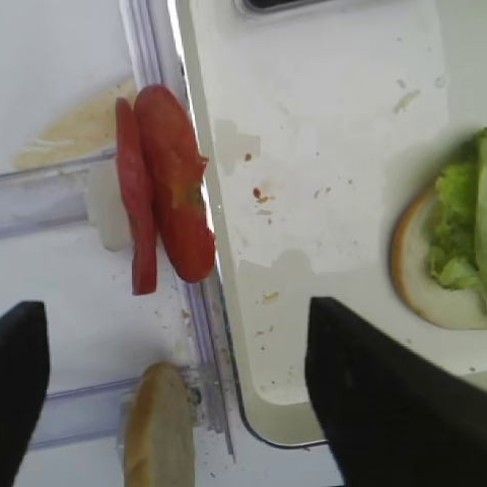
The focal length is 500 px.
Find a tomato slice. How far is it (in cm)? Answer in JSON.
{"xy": [136, 187], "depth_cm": 21.6}
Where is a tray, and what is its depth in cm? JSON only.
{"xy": [330, 109], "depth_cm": 25.2}
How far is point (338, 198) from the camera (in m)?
0.265
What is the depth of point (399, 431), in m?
0.076
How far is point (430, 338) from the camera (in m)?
0.288
